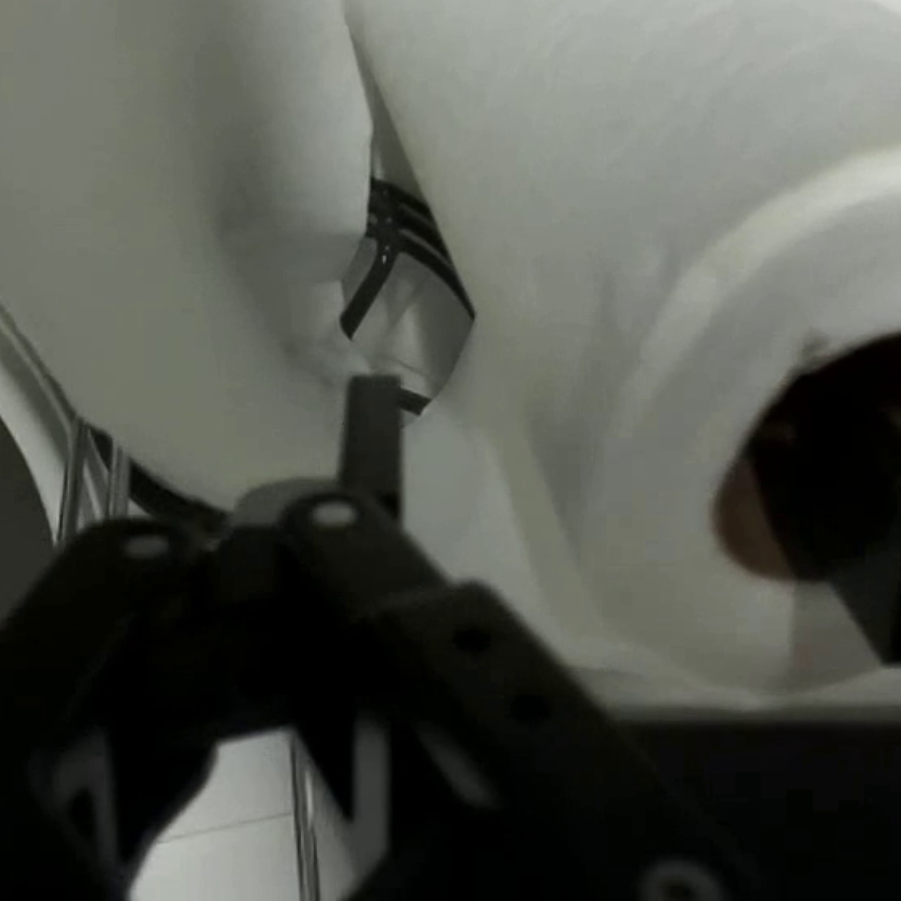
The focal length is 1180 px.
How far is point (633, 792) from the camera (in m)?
0.076
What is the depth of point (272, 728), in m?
0.120
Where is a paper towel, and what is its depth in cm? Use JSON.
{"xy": [757, 182], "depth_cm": 14.0}
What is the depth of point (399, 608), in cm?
10.0
